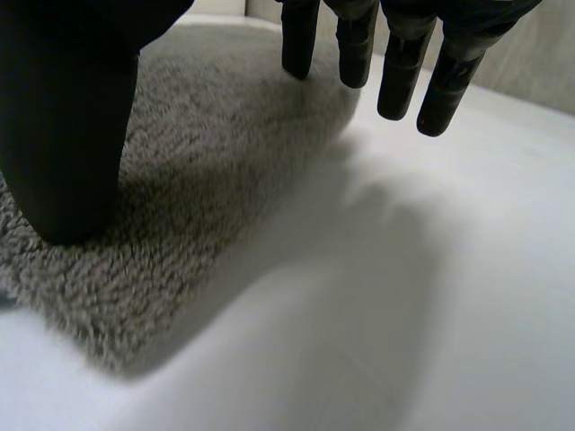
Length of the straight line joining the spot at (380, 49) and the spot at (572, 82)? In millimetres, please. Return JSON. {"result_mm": 290}
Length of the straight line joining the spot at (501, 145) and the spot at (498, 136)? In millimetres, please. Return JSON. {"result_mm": 24}
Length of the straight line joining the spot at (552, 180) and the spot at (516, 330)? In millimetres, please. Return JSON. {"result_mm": 183}
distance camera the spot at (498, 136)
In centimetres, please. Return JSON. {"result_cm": 34.8}
